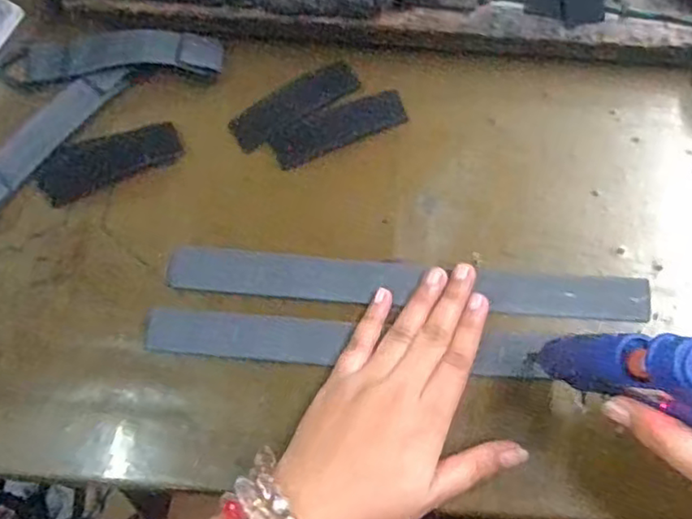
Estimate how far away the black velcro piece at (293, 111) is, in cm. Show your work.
Endpoints: (234, 138), (351, 69)
Actual span ≈ 8.6 cm
Apparent span = √((351 − 234)² + (138 − 69)²) = 136 px
Focal length ≈ 630 px
Distance = focal length × actual span ÷ apparent span = 630 × 8.6 ÷ 136 = 39.8 cm
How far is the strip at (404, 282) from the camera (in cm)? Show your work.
Endpoints: (167, 267), (650, 303)
Actual span ≈ 28.8 cm
Apparent span = √((650 − 167)² + (303 − 267)²) = 484 px
Distance = focal length × actual span ÷ apparent span = 630 × 28.8 ÷ 484 = 37.5 cm
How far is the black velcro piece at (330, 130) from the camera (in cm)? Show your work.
Endpoints: (273, 155), (402, 102)
Actual span ≈ 8.9 cm
Apparent span = √((402 − 273)² + (155 − 102)²) = 139 px
Distance = focal length × actual span ÷ apparent span = 630 × 8.9 ÷ 139 = 40.3 cm
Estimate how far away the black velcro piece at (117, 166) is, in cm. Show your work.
Endpoints: (36, 186), (178, 133)
Actual span ≈ 9.7 cm
Apparent span = √((178 − 36)² + (186 − 133)²) = 152 px
Distance = focal length × actual span ÷ apparent span = 630 × 9.7 ÷ 152 = 40.2 cm
